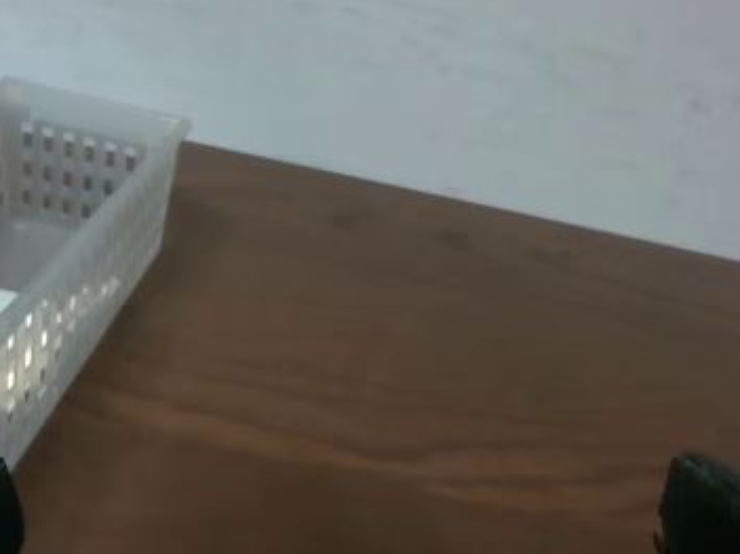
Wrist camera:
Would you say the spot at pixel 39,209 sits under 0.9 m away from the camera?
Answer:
yes
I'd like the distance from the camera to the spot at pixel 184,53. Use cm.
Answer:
roughly 56.0 cm
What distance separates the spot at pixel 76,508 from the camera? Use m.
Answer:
roughly 0.275 m
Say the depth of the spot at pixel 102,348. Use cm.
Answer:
roughly 35.9 cm
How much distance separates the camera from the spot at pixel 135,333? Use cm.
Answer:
roughly 37.5 cm
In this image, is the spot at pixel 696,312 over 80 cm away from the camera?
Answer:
no
